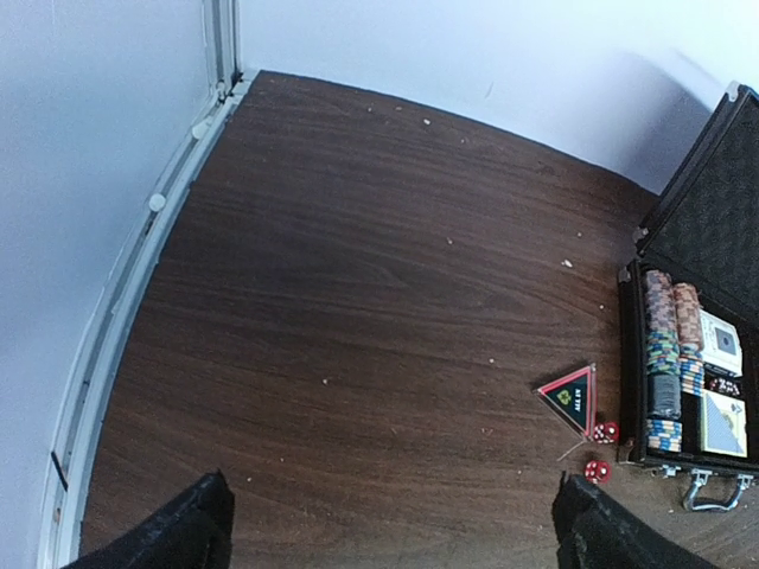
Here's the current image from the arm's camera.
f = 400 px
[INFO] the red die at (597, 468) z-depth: 10.7 inches
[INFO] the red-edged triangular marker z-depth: 12.0 inches
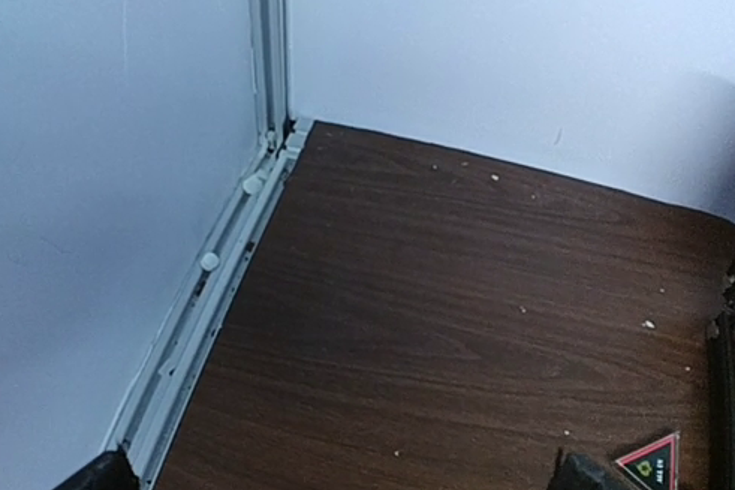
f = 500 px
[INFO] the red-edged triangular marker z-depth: 11.9 inches
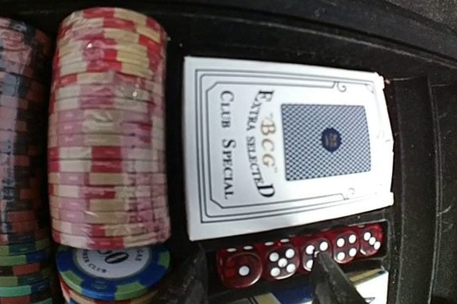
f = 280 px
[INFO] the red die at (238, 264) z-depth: 3.9 inches
